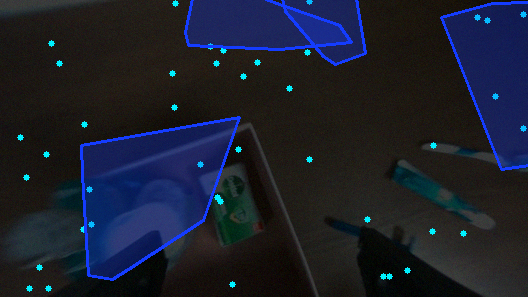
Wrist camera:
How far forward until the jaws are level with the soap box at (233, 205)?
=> 0.185 m
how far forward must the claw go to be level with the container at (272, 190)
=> 0.160 m
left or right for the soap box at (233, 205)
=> left
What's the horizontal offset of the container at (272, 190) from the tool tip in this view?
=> 0.008 m to the right
